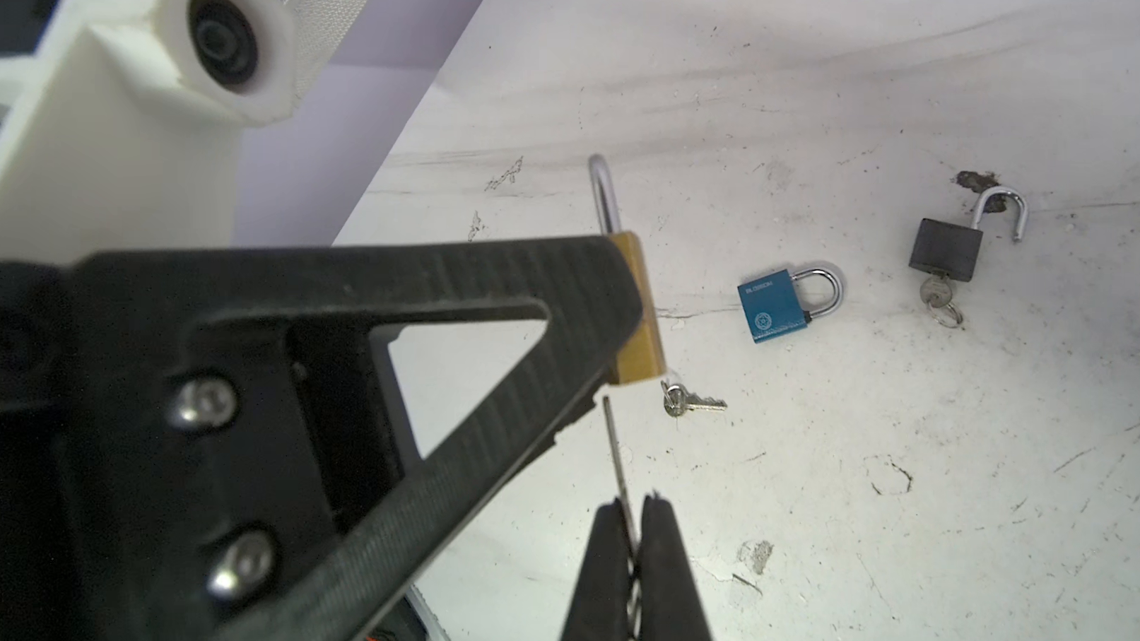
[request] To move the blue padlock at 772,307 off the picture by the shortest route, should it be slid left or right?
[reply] right
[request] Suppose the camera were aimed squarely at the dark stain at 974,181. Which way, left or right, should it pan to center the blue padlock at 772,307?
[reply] left
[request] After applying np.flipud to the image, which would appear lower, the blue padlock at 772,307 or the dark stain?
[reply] the dark stain
